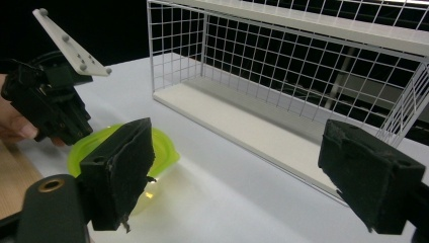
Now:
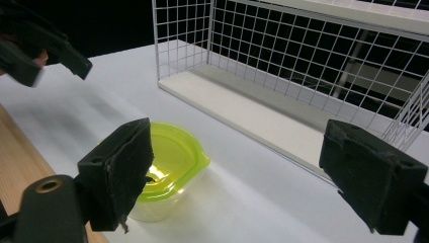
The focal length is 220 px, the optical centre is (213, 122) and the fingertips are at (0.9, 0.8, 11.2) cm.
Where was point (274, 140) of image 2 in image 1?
[266, 149]
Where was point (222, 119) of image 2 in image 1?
[215, 130]
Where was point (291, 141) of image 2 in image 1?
[283, 150]
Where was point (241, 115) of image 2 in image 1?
[234, 126]
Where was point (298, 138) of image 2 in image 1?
[290, 147]
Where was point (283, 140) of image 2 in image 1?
[275, 149]
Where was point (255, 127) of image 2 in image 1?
[247, 137]
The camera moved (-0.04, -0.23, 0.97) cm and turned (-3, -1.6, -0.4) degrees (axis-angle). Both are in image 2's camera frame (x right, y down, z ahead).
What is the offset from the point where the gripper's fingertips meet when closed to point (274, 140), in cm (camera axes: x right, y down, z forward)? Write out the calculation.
Same point in image 1: (266, 149)
Lens distortion: small
Without the rotation = (266, 149) rotated by (3, 1.6, 0.4) degrees = (272, 138)
Shift in x = 272 − 274 = -2 px, too small to triangulate
Depth by eye ≈ 33.2 cm
Right of the camera = (x − centre x) × depth / focal length = (274 − 213) × 33.2 / 220 = 9.2 cm
Down from the camera = (y − centre y) × depth / focal length = (140 − 122) × 33.2 / 220 = 2.7 cm
Offset = (right, down, depth) − fingertips = (9.2, 2.7, 33.2) − (0.9, 0.8, 11.2) = (8.3, 1.9, 22.0) cm
If I closed now, would that point be between the fingertips? no
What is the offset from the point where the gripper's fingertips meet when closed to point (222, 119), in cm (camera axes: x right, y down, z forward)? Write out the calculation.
Same point in image 1: (215, 130)
Lens distortion: small
Without the rotation = (215, 130) rotated by (3, 1.6, 0.4) degrees = (221, 119)
Shift in x = 221 − 222 = -1 px, too small to triangulate
Depth by eye ≈ 37.3 cm
Right of the camera ≈ 1.4 cm
Down from the camera ≈ -0.4 cm
Offset = (right, down, depth) − fingertips = (1.4, -0.4, 37.3) − (0.9, 0.8, 11.2) = (0.5, -1.2, 26.1) cm
If I closed now, would that point be between the fingertips? no
